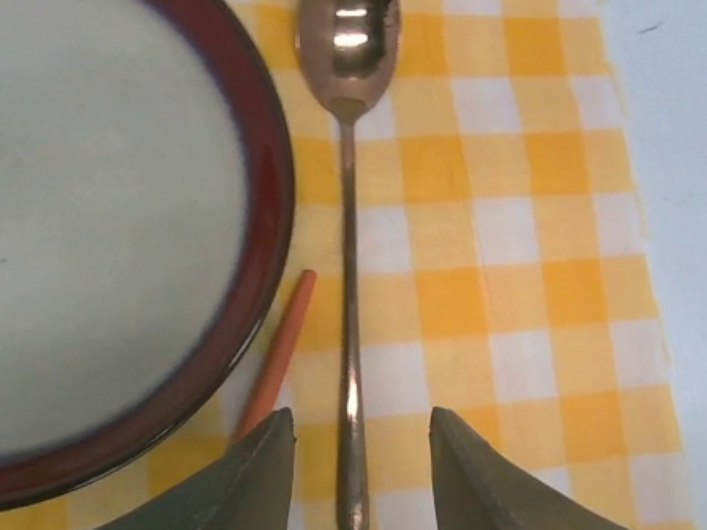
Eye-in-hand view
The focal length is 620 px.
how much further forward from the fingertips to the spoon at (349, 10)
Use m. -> Roughly 0.144 m ahead of the tips.
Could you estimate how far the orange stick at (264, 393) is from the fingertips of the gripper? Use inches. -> roughly 2.6 in
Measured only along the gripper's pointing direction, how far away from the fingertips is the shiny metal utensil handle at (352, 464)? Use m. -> The shiny metal utensil handle at (352, 464): 0.024 m.
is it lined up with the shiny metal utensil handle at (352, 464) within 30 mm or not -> No.
